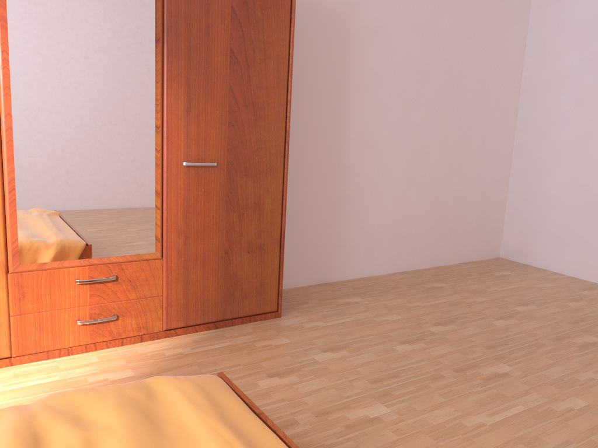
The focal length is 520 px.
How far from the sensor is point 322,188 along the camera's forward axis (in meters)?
3.63

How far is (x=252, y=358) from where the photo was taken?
2.51 meters

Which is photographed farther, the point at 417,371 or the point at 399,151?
the point at 399,151

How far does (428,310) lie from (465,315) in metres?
0.23

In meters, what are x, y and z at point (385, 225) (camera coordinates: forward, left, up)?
(4.03, -0.67, -0.01)

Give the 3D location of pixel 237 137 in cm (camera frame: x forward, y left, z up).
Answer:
(270, 32, 45)

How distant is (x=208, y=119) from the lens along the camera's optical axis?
2600 millimetres

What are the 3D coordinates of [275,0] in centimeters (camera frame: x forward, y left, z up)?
(268, 12, 116)

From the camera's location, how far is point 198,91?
2545 mm

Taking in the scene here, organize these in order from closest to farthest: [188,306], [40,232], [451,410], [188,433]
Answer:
[188,433] < [451,410] < [40,232] < [188,306]

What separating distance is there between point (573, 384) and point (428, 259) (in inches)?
79.5

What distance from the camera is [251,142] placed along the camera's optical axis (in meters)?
2.76

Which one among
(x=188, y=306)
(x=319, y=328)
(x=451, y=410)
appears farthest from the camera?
(x=319, y=328)

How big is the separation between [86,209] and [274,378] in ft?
3.76

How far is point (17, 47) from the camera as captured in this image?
2.10m

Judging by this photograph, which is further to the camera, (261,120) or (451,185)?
(451,185)

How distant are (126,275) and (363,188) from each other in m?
1.93

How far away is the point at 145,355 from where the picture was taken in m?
2.48

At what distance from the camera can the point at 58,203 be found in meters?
2.28

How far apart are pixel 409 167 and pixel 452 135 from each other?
534 millimetres

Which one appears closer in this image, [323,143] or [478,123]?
[323,143]

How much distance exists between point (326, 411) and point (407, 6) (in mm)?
2953

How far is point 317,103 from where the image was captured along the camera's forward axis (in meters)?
3.49
